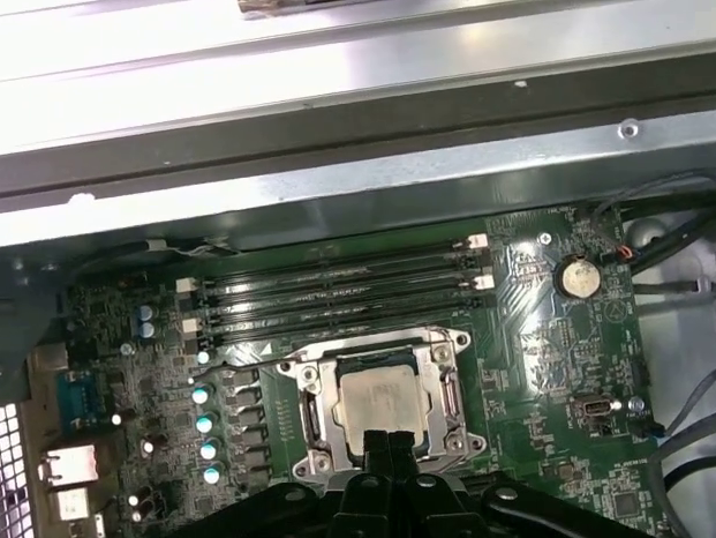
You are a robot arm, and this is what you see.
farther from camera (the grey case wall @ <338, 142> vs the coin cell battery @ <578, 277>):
the coin cell battery
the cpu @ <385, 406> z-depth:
23.2cm
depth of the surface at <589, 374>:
24.1cm
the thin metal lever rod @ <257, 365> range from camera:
24.0cm
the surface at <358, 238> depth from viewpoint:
24.2cm
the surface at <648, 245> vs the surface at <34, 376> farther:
the surface at <648, 245>
